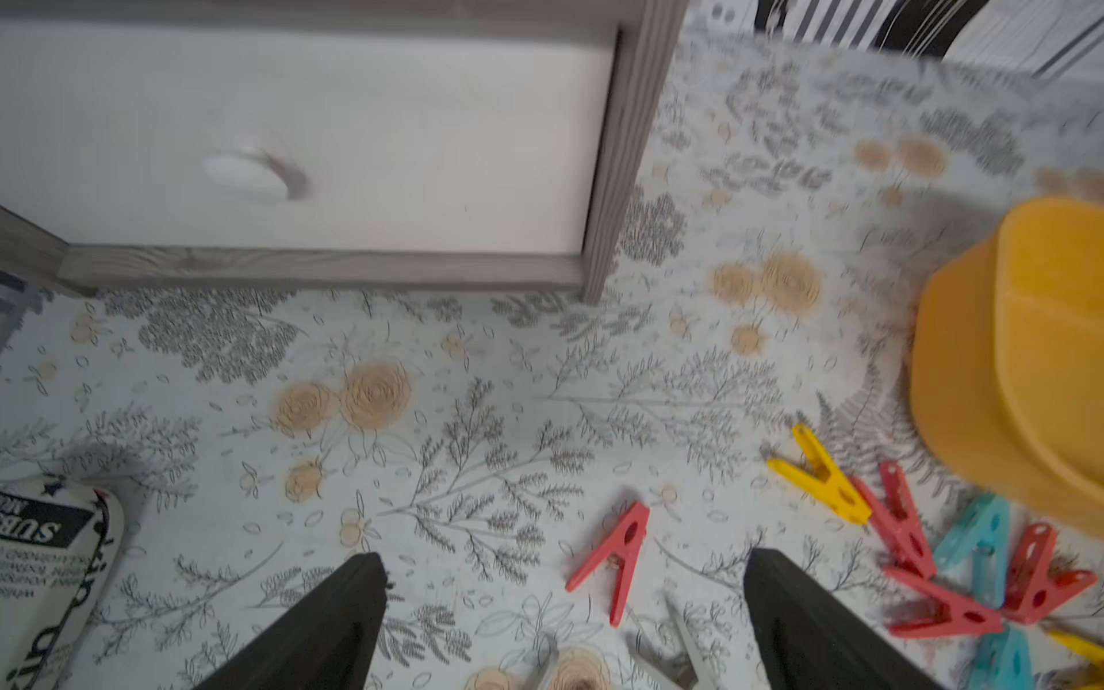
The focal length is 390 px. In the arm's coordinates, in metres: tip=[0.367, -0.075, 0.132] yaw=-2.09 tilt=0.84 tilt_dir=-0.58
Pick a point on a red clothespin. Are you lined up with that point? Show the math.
Red clothespin: at (618, 558)
Spot straight below the gripper: (542, 532)
Error right in the picture ≈ 0.040 m
Error up in the picture ≈ -0.012 m
Picture right, in the arm's axes = (cos(yaw), sin(yaw)) = (cos(-2.09), sin(-2.09)) = (-0.496, -0.868)
Picture up, in the arm's axes = (-sin(yaw), cos(yaw)) = (0.868, -0.496)
Move = error right * picture right + error up * picture up = 0.040 * (-0.496, -0.868) + (-0.012) * (0.868, -0.496) = (-0.030, -0.029) m
Target = tip + move = (0.367, -0.075) + (-0.030, -0.029) = (0.337, -0.104) m
Distance to move = sqrt((-0.030)^2 + (-0.029)^2) = 0.042 m
Lined up (within 0.02 m)? 0.042 >= 0.02, so no
